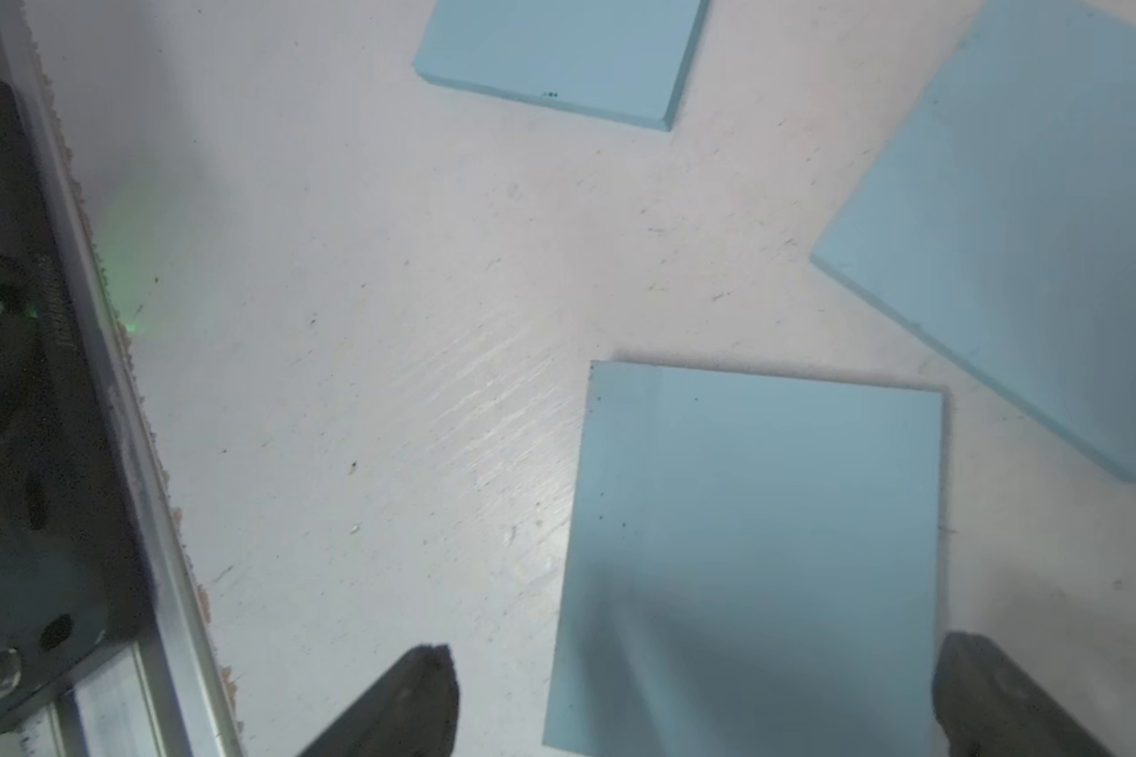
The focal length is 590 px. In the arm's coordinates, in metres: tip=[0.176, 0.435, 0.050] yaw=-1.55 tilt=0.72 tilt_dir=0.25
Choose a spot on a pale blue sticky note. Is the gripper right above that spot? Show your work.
Pale blue sticky note: at (752, 577)
Spot straight below the gripper: (688, 616)
Gap right in the image ~ 0.014 m
Gap up in the image ~ 0.008 m
Image right, in the arm's axes = (cos(yaw), sin(yaw)) = (cos(-1.55), sin(-1.55)) = (0.021, -1.000)
Image up, in the arm's axes = (-sin(yaw), cos(yaw)) = (1.000, 0.021)
Move = gap right * image right + gap up * image up = 0.014 * (0.021, -1.000) + 0.008 * (1.000, 0.021) = (0.008, -0.014) m
Goal = tip + move = (0.176, 0.435) + (0.008, -0.014) = (0.184, 0.421) m
Length of the move = sqrt(0.008**2 + (-0.014)**2) = 0.016 m
Lined up (within 0.02 m)? 0.016 < 0.02, so yes
